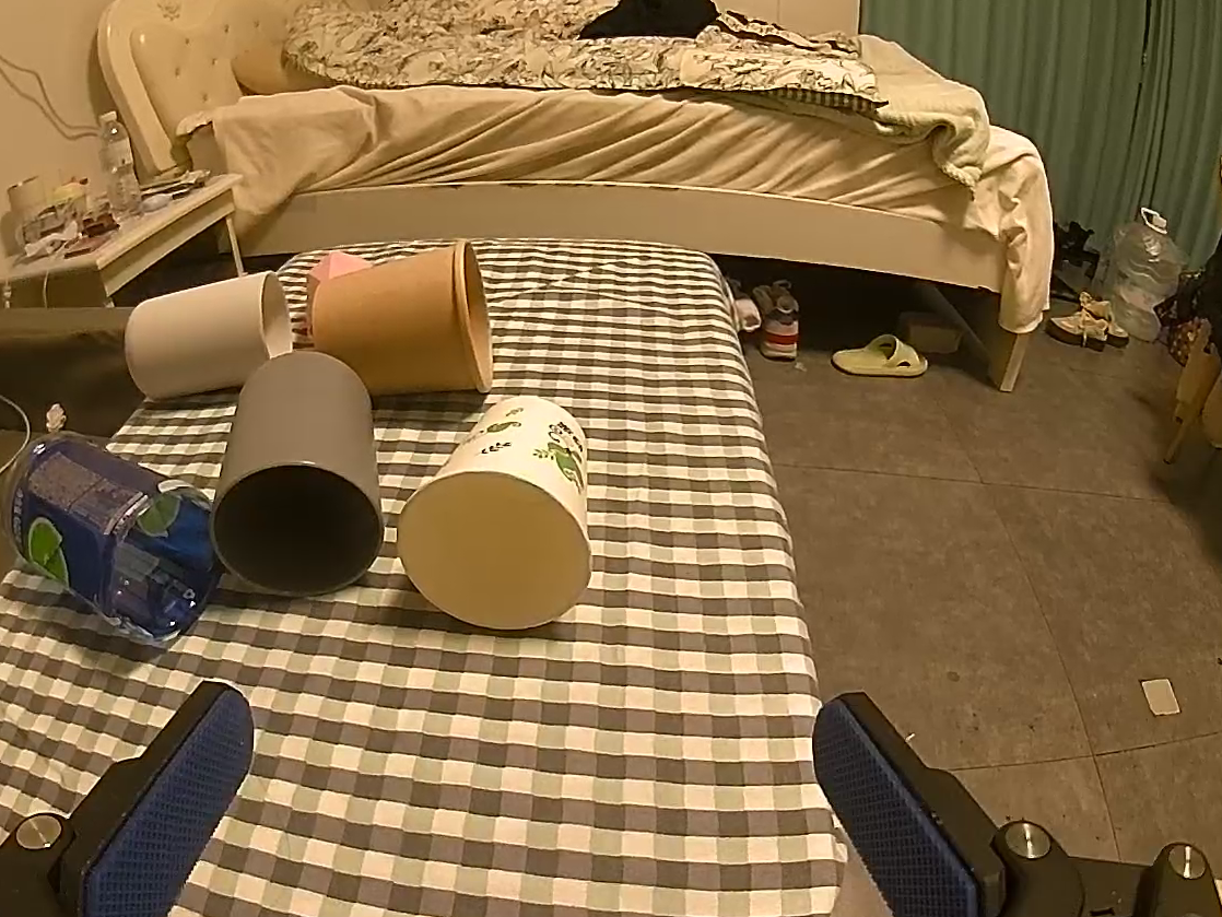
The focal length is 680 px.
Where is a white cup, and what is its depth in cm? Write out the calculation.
Location: (491, 538)
Edge pixels: (399, 518), (585, 510)
Apparent size = √((585 − 399)² + (518 − 510)²) = 186 px
Actual size ≈ 6.5 cm
Distance from the camera = focal length × actual size ÷ apparent size = 680 × 6.5 ÷ 186 = 23.8 cm
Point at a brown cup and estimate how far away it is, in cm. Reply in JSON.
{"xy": [406, 321], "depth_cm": 32.5}
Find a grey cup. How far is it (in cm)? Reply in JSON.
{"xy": [296, 524], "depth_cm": 28.2}
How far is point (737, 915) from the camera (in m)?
0.167
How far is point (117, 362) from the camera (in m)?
0.702
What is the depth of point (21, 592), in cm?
27.0
